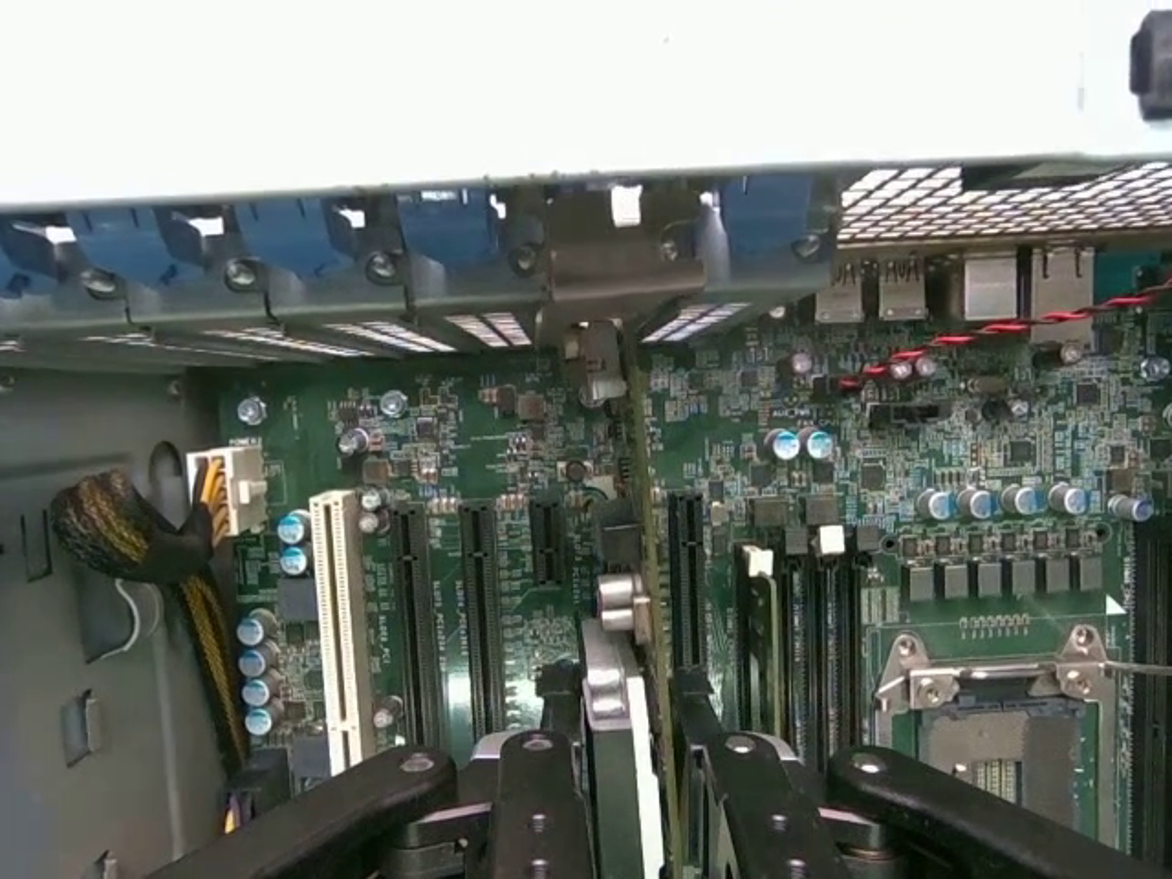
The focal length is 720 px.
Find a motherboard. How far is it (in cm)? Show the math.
Position in the image: (898, 557)
Edge pixels: (237, 573), (1138, 578)
Size in the image = sqrt((1138 - 237)^2 + (578 - 573)^2) = 901 px
Physical size ≈ 27.6 cm
Depth = focal length * physical size / size in the image = 720 * 27.6 / 901 = 22.1 cm
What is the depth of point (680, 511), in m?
0.208
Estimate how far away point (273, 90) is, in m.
0.061
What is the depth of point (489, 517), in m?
0.209
